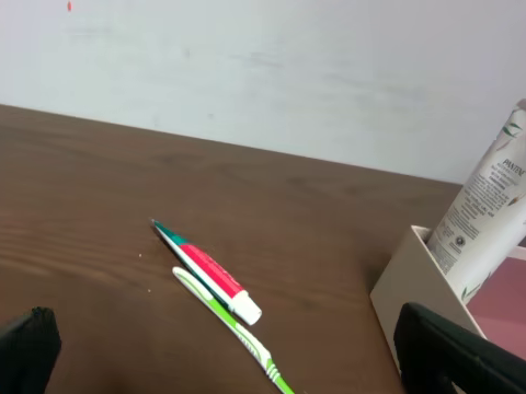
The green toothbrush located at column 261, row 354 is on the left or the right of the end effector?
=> right
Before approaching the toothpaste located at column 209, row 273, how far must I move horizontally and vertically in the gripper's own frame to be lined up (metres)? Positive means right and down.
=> -0.008, 0.131
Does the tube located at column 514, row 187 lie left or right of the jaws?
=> right
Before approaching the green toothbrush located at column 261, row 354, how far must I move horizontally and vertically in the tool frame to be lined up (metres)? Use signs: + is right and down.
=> 0.033, 0.157
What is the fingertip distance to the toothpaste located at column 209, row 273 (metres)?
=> 0.229
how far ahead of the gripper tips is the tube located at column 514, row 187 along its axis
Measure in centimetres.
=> 15.5
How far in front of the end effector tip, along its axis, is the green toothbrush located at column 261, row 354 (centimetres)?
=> 12.2
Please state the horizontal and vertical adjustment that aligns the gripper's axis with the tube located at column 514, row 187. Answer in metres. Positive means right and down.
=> 0.208, 0.030
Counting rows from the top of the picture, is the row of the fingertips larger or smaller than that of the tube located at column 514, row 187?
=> larger
